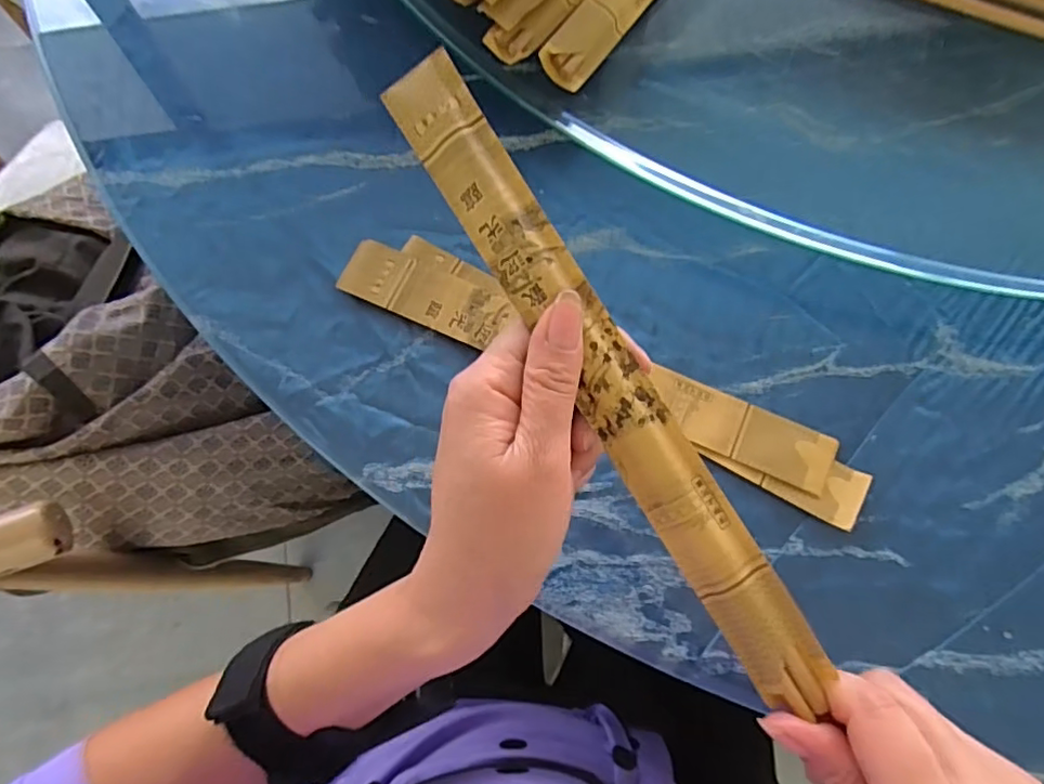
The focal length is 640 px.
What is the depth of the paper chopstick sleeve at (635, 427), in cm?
23.0
